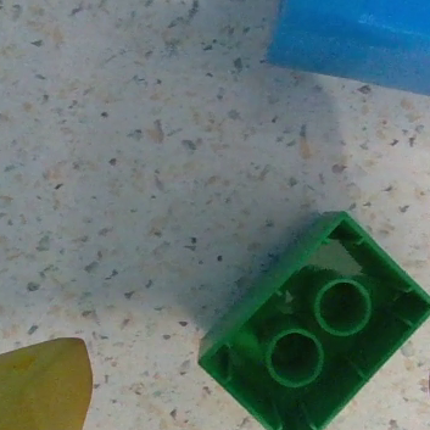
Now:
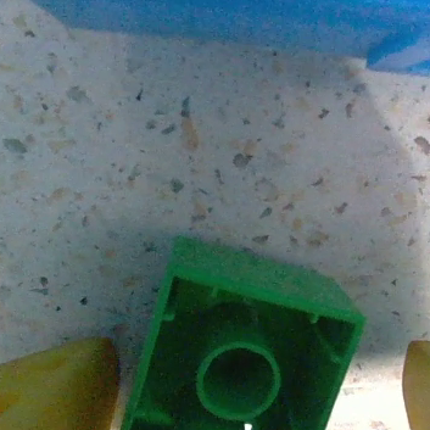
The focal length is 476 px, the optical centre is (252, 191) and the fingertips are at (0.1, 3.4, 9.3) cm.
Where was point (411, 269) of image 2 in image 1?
out of view
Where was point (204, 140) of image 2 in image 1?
[313, 153]
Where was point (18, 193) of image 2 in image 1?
[186, 176]
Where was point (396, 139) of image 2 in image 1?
out of view
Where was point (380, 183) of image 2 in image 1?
out of view
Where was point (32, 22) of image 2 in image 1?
[212, 68]
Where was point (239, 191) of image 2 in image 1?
[335, 190]
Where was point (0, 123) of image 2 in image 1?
[182, 129]
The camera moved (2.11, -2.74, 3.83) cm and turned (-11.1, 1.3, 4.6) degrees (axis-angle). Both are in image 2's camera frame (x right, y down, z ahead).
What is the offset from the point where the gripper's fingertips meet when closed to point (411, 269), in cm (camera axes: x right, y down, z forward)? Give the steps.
Same point in image 1: out of view, so can't triangulate
Depth by eye ≈ 9.7 cm
Right of the camera = (x - centre x) * depth / focal length = (411 - 252) * 9.7 / 476 = 3.2 cm
Down from the camera = (y - centre y) * depth / focal length = (269 - 191) * 9.7 / 476 = 1.6 cm
Offset = (right, down, depth) - fingertips = (3.2, 1.6, 9.7) - (0.1, 3.4, 9.3) = (3.1, -1.8, 0.4) cm
Would closing now pinch that exact spot? maybe
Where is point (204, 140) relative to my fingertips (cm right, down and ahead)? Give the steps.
Same point in image 1: (313, 153)
Lens distortion: small
With the camera's turn undone = (313, 153) rotated by (11.1, -1.3, -4.6) degrees = (297, 53)
Parallax in x = 297 - 204 = 93 px
Pixels from centre = 297 - 252 = 45 px
Depth = (focal length * move right - pixels from centre * move ahead) / parallax = (476 * 2.11 - 45 * 3.83) / 93 = (1004.36 - 172.35) / 93 = 832.01 / 93 = 8.9 cm
Right of the camera = (x - centre x) * depth / focal length = (204 - 252) * 8.9 / 476 = -0.9 cm
Down from the camera = (y - centre y) * depth / focal length = (140 - 191) * 8.9 / 476 = -1.0 cm
Offset = (right, down, depth) - fingertips = (-0.9, -1.0, 8.9) - (0.1, 3.4, 9.3) = (-1.0, -4.4, -0.4) cm
Would closing now pinch that exact spot? no
